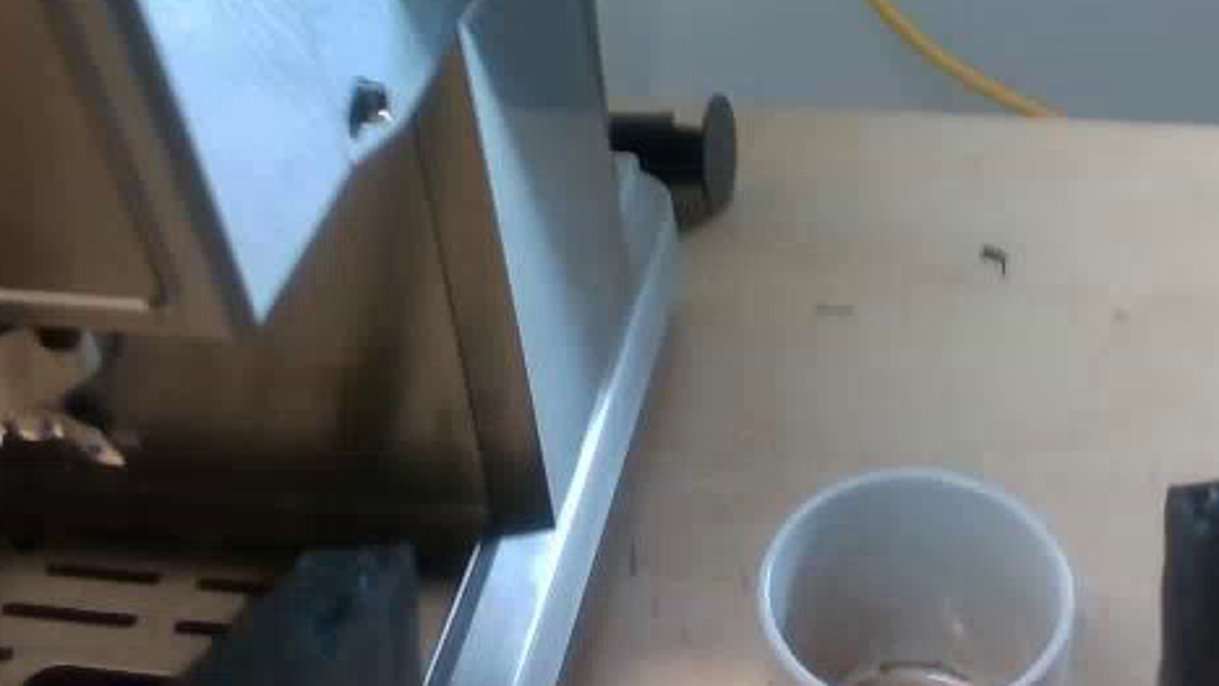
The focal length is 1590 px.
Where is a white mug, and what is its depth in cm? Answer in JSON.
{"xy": [920, 517], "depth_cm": 45.8}
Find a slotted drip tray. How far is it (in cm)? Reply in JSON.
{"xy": [56, 648], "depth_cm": 46.9}
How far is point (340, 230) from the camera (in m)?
0.446
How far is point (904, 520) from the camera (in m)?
0.459
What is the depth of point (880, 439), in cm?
60.1
